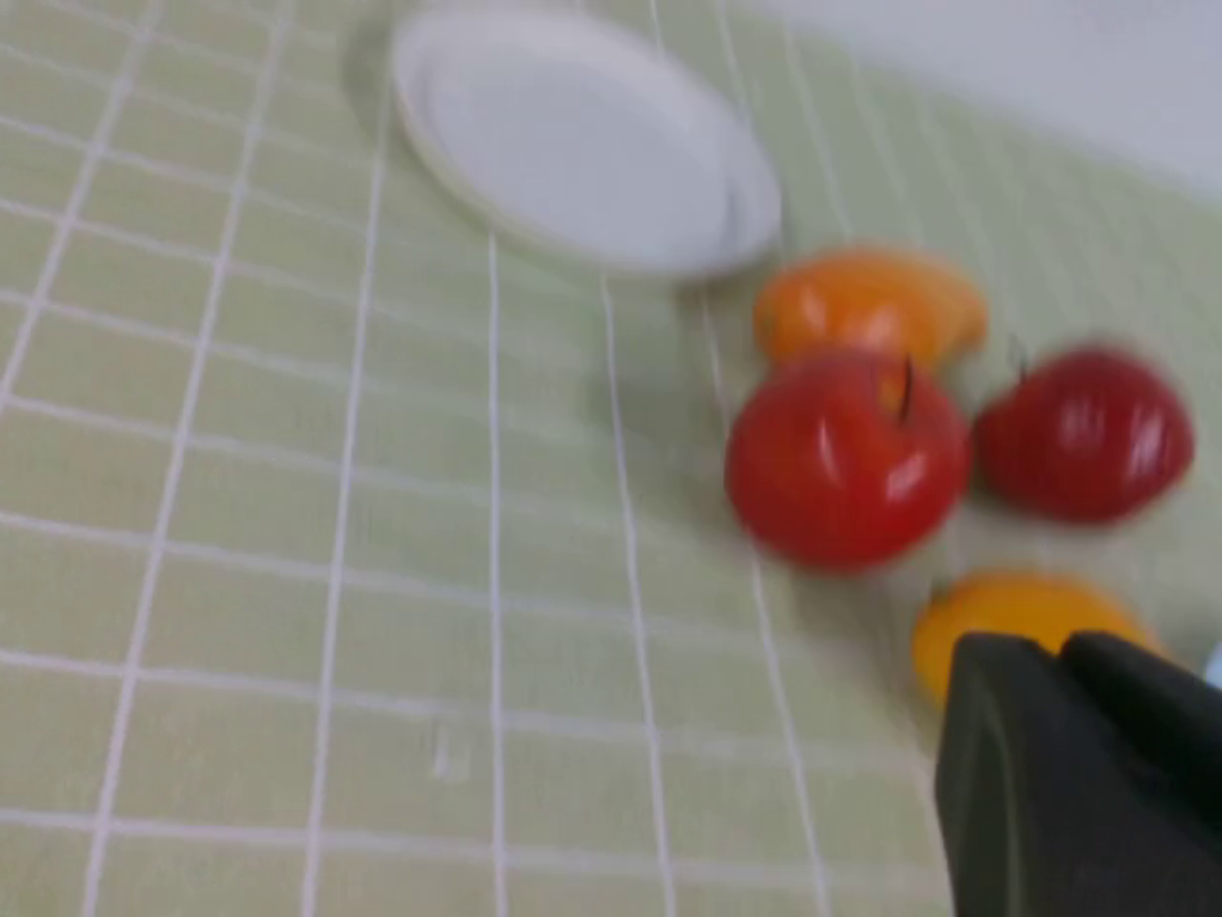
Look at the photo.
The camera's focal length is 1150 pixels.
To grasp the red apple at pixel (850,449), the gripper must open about 78 mm.
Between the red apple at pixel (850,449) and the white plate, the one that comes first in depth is the red apple.
